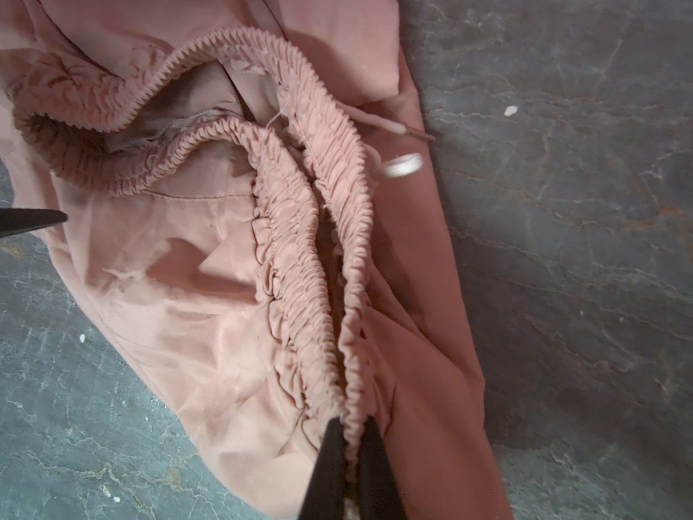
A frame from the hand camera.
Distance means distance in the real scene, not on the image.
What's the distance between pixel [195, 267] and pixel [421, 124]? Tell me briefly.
The Euclidean distance from pixel [195, 267] to pixel [421, 124] measures 150 millimetres.
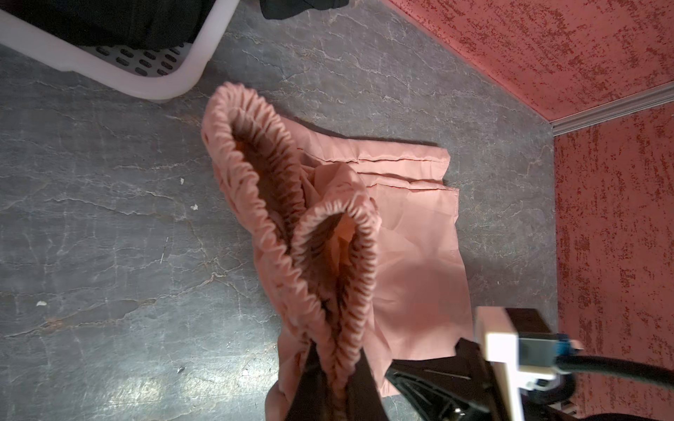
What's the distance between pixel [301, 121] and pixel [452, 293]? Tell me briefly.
The Euclidean distance from pixel [301, 121] to pixel [452, 293] measures 369 millimetres.
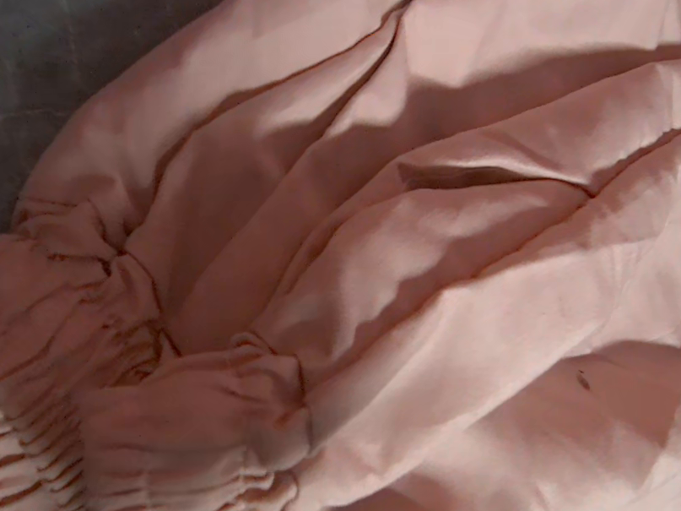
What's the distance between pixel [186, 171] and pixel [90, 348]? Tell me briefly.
The Euclidean distance from pixel [186, 171] to pixel [90, 348] measures 53 millimetres.
